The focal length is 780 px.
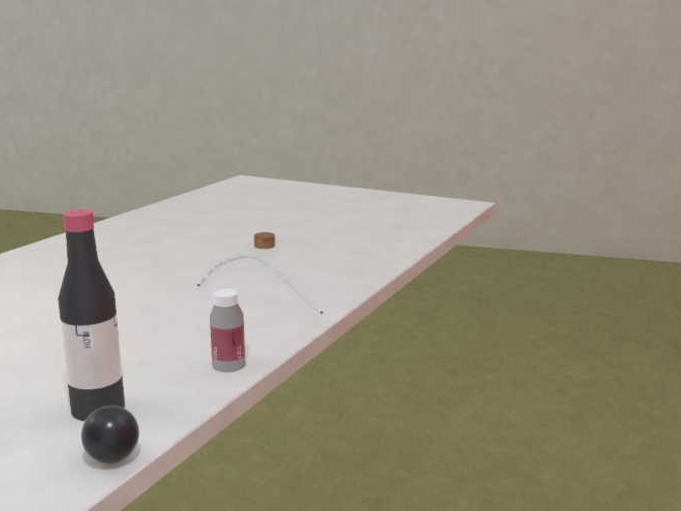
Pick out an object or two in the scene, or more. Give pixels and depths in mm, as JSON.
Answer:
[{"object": "ball", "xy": [109, 434], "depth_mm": 748}, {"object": "cylinder", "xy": [265, 240], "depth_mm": 1465}, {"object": "bottle", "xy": [88, 322], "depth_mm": 819}]

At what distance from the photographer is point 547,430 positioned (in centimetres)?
244.4

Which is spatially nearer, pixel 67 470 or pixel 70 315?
pixel 67 470

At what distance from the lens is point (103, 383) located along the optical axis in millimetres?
845

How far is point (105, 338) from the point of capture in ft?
2.736

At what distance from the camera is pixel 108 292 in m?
0.832

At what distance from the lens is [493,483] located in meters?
2.171

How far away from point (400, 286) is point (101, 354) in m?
0.627

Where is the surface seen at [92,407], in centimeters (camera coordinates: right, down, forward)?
(-27.3, 16.7, 84.8)

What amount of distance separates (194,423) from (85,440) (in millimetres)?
133

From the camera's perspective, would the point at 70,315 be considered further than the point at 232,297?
No

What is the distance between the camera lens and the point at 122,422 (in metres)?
0.757

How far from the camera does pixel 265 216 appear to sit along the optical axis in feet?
5.579

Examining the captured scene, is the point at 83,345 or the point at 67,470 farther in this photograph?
the point at 83,345

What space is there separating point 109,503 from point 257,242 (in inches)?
30.86

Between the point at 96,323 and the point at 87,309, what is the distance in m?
0.019

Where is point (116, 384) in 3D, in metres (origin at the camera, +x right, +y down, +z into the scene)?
(-0.250, 0.144, 0.858)

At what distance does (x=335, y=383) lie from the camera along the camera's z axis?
2733 millimetres
